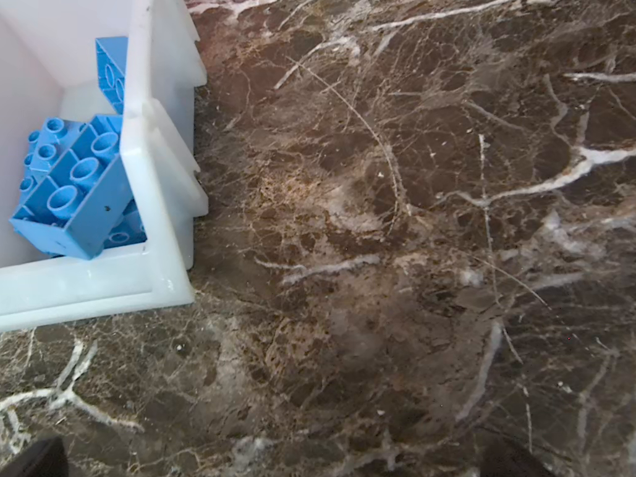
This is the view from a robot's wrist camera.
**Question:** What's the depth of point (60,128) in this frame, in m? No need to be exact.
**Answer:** About 0.20 metres.

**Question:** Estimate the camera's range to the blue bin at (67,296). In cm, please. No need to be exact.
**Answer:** About 17 centimetres.

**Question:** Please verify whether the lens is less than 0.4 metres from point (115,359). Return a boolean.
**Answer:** True

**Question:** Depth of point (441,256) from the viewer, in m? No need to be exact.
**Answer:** About 0.20 metres.

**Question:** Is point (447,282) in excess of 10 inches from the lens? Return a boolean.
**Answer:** False

